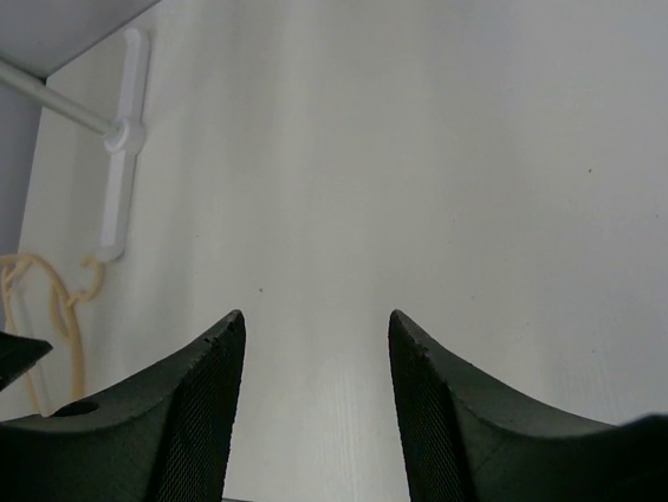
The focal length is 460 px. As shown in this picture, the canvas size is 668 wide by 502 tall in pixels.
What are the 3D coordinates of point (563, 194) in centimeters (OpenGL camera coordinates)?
(17.2, 4.2, -34.8)

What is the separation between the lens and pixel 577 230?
1.107 ft

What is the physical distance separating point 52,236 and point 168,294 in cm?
32.6

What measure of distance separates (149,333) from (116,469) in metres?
0.544

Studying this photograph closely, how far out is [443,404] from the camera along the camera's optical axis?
82mm

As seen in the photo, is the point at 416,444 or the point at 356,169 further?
the point at 356,169

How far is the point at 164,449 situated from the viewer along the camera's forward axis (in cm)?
7.1

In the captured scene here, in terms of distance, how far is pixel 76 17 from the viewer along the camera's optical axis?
2.588ft

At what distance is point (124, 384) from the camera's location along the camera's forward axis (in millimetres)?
85

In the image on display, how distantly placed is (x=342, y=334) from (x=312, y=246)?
0.306 ft

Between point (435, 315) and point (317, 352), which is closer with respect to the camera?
point (435, 315)

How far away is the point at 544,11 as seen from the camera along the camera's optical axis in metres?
0.391

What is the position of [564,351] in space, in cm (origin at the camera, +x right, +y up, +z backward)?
(16.1, -7.0, -32.3)

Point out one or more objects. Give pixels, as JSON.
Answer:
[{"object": "loose hanger", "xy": [63, 315]}]

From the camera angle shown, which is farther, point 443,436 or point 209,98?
point 209,98

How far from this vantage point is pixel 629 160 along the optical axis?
0.330 m

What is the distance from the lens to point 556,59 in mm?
375

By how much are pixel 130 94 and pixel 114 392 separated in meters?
0.697
